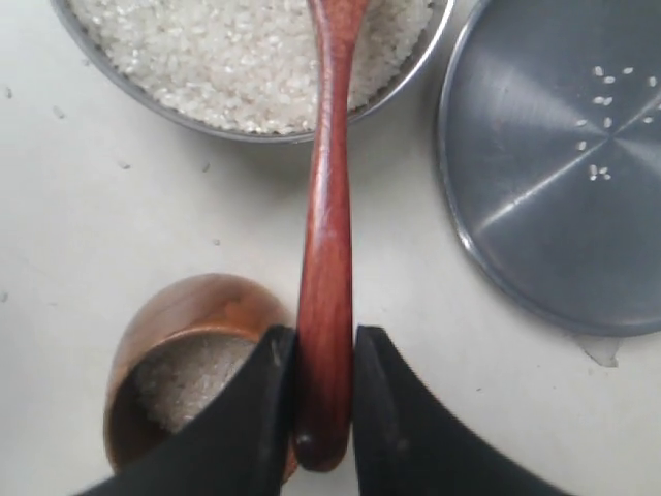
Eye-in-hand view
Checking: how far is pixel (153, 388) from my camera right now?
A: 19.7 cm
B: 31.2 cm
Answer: A
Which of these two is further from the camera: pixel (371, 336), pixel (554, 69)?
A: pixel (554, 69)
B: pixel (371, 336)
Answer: A
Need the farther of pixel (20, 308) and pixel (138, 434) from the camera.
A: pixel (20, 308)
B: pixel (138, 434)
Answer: A
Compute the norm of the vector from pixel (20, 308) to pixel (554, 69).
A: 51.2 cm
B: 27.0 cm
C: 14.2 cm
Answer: B
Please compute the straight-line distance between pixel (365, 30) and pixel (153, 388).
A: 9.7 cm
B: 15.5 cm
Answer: B
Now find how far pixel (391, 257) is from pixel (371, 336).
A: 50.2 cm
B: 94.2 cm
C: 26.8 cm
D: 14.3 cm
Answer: D
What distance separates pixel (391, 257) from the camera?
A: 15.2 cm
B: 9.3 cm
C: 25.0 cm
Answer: C
